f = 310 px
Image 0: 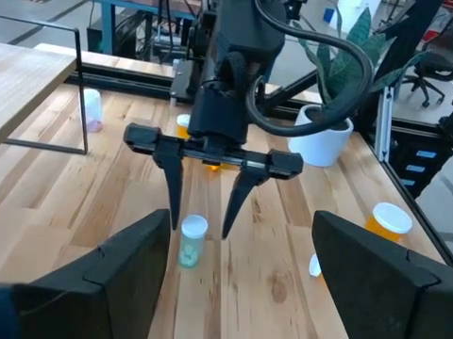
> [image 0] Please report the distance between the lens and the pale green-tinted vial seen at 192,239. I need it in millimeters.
308 mm
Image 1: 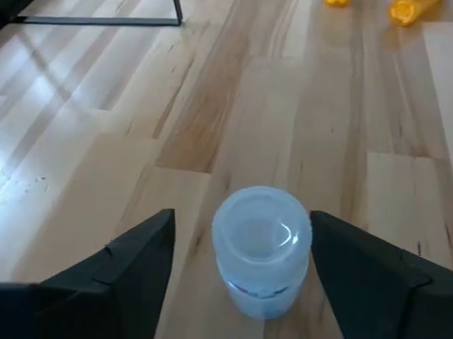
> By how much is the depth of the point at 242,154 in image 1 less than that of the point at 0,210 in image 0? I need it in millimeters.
158 mm
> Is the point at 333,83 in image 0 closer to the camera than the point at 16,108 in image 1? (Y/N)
N
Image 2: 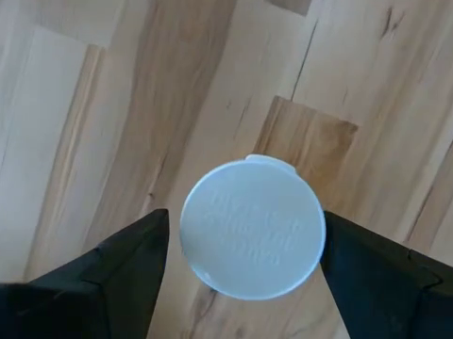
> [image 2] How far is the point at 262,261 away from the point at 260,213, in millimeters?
14 mm
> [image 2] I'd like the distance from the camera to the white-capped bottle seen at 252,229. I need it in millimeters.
91 mm
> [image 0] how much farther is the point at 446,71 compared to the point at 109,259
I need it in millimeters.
3404 mm
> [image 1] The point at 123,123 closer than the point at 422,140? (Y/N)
N
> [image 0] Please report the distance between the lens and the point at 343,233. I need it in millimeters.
86 mm
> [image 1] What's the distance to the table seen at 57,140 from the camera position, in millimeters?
220 mm
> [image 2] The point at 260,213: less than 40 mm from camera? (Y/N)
N
